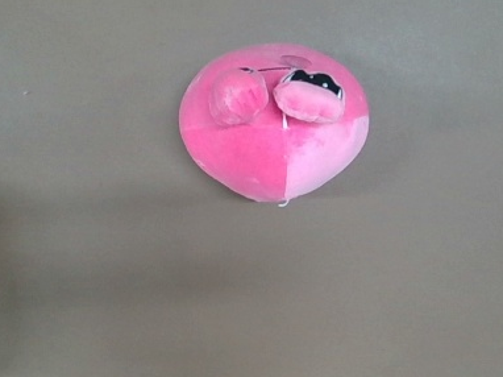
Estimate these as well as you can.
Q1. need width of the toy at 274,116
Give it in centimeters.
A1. 16.3 cm.

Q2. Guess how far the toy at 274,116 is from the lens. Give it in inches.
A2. 16.8 in.

